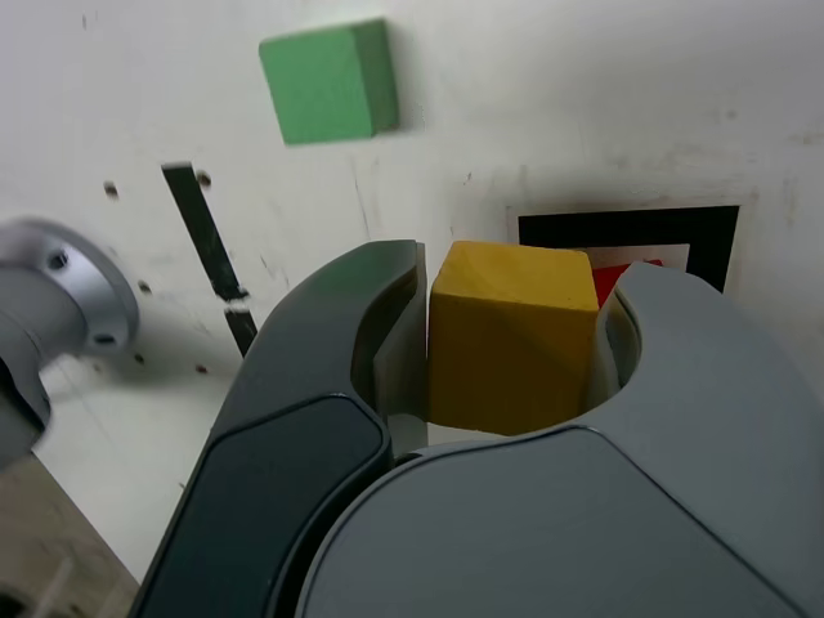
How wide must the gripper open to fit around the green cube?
Approximately 52 mm
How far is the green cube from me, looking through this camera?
Approximately 191 mm
